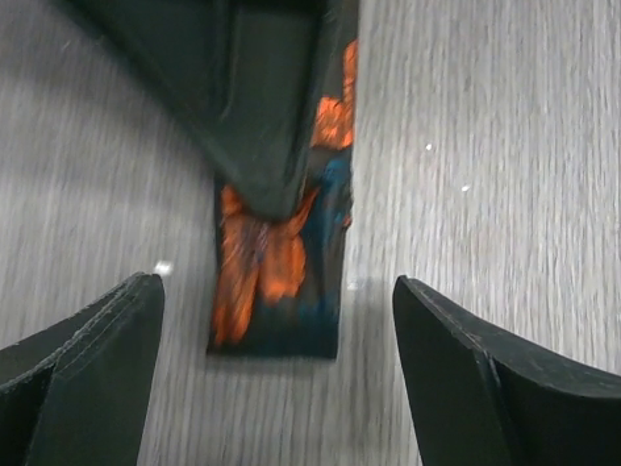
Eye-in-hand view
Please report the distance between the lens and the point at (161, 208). 16.3 cm
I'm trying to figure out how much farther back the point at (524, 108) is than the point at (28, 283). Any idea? 2.9 cm
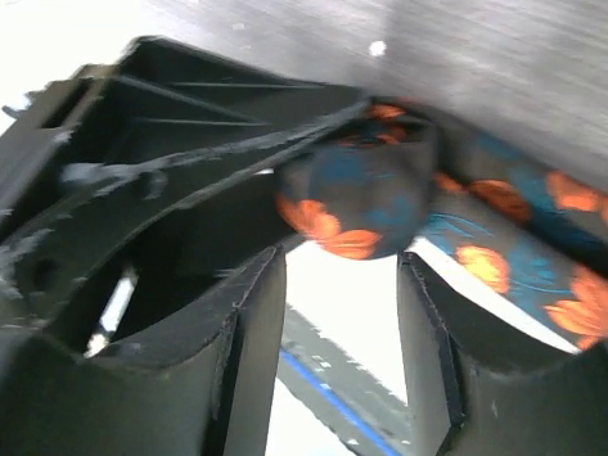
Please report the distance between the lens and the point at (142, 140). 16.0 cm
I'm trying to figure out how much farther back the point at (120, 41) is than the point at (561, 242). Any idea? 17.5 cm
